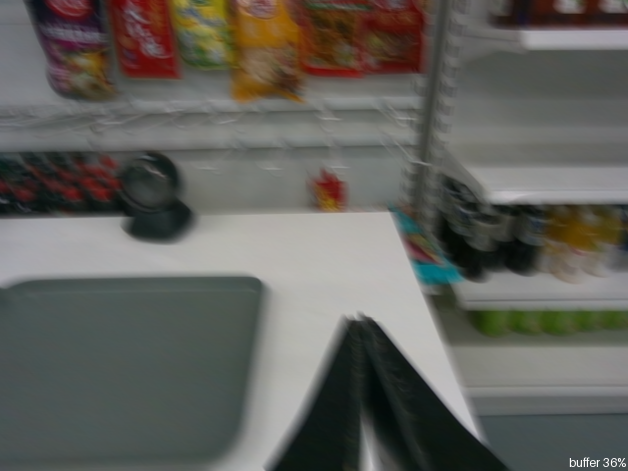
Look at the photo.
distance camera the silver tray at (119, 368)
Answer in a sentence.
The silver tray at (119, 368) sits about 40.7 cm away.
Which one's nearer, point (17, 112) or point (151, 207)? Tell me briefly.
Point (151, 207).
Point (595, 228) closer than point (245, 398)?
Nope
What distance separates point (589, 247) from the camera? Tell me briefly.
Maybe 97.5 cm.
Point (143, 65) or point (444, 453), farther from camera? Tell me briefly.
Probably point (143, 65).
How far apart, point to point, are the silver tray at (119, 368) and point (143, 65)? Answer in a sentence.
The distance is about 80.4 cm.
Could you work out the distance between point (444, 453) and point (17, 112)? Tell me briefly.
Around 128.9 cm.
